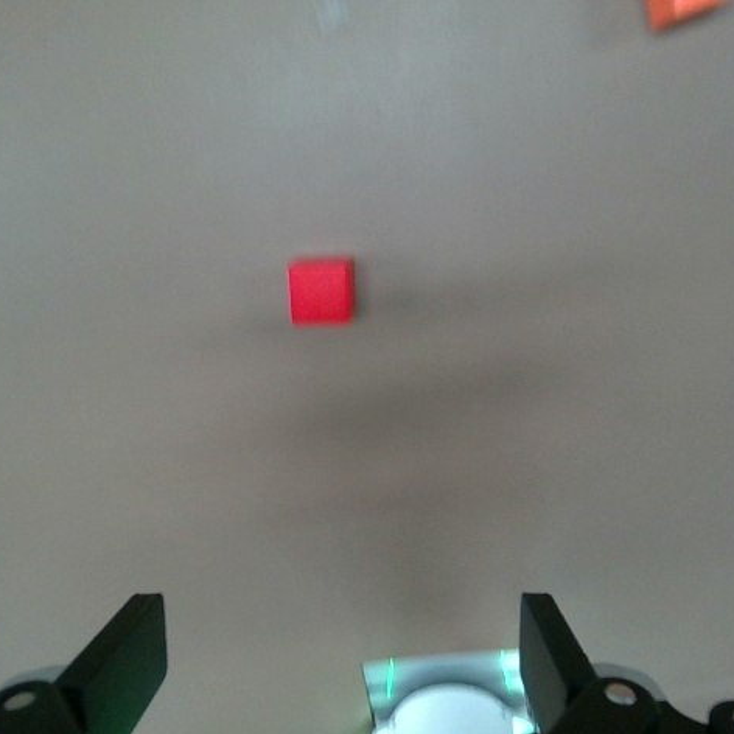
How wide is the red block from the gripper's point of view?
approx. 53 mm
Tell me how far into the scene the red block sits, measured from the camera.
approx. 474 mm
